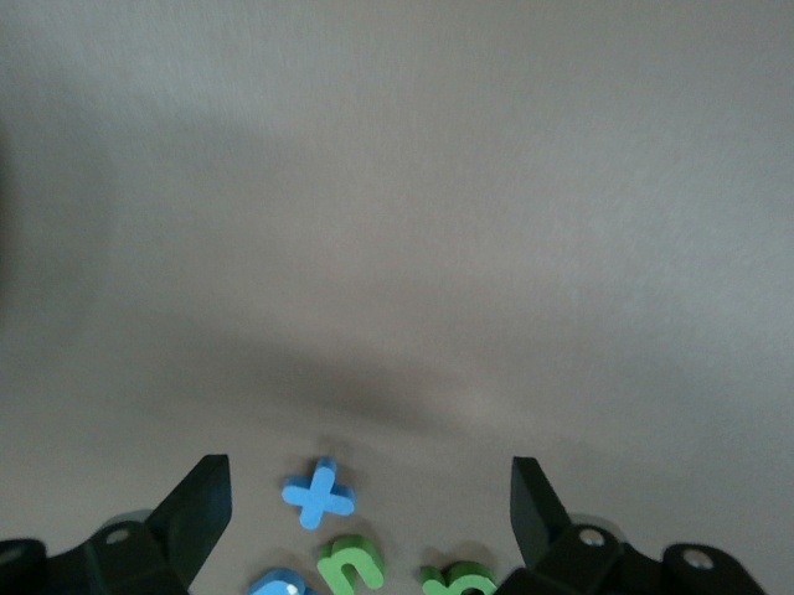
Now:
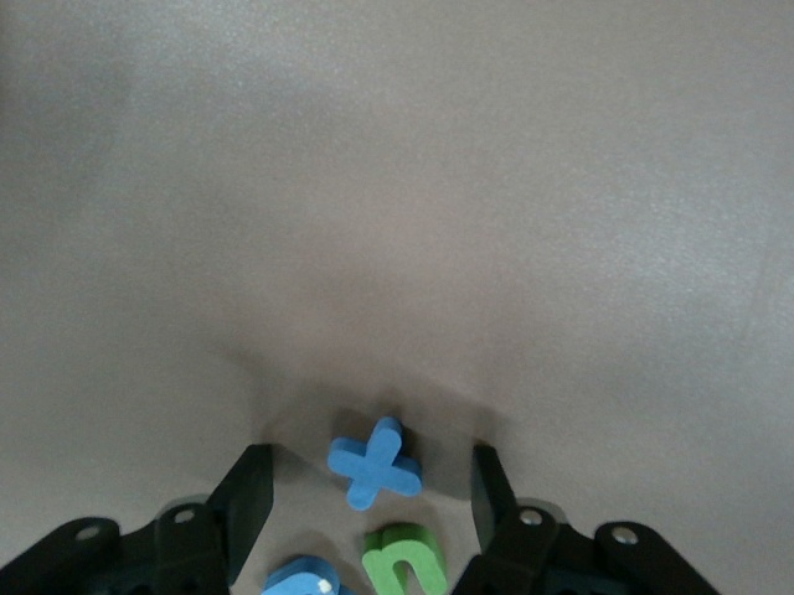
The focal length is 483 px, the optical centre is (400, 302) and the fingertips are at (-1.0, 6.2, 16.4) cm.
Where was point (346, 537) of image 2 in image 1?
[305, 550]
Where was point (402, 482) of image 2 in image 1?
[340, 505]
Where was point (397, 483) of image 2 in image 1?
[336, 506]
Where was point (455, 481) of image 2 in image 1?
[380, 500]
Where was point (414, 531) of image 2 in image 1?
[356, 540]
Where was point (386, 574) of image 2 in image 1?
[336, 575]
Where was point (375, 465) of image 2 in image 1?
[318, 495]
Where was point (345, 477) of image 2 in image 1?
[297, 506]
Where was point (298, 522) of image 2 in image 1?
[267, 543]
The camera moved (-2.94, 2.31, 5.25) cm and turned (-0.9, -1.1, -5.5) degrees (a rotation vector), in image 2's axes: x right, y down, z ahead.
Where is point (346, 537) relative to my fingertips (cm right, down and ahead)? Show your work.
Match in image 1: (305, 550)
Lens distortion: small
Corrected for the turn = (305, 550) rotated by (0.9, 1.1, 5.5) degrees = (293, 530)
Parallax in x = 293 - 346 = -53 px
Pixels from centre = 293 - 400 = -107 px
Depth = (focal length × move right - pixels from centre × move ahead) / parallax = (483 × (-2.94) - (-107) × 5.25) / (-53) = (-1420.02 - (-561.75)) / (-53) = -858.27 / (-53) = 16.2 cm
Right of the camera = (x - centre x) × depth / focal length = (346 - 400) × 16.2 / 483 = -1.8 cm
Down from the camera = (y - centre y) × depth / focal length = (537 - 302) × 16.2 / 483 = 7.9 cm
From the fingertips = (right, down, depth) - fingertips = (-1.8, 7.9, 16.2) - (-1.0, 6.2, 16.4) = (-0.8, 1.7, -0.2) cm
Between the fingers? maybe
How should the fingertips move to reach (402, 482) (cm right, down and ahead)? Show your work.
Match in image 1: (340, 505)
Lens distortion: small
Corrected for the turn = (340, 505) rotated by (0.9, 1.1, 5.5) degrees = (331, 489)
Parallax in x = 331 - 402 = -71 px
Pixels from centre = 331 - 400 = -69 px
Depth = (focal length × move right - pixels from centre × move ahead) / parallax = (483 × (-2.94) - (-69) × 5.25) / (-71) = (-1420.02 - (-362.25)) / (-71) = -1057.77 / (-71) = 14.9 cm
Right of the camera = (x - centre x) × depth / focal length = (402 - 400) × 14.9 / 483 = 0.1 cm
Down from the camera = (y - centre y) × depth / focal length = (482 - 302) × 14.9 / 483 = 5.6 cm
From the fingertips = (right, down, depth) - fingertips = (0.1, 5.6, 14.9) - (-1.0, 6.2, 16.4) = (1.1, -0.6, -1.5) cm
Between the fingers? yes
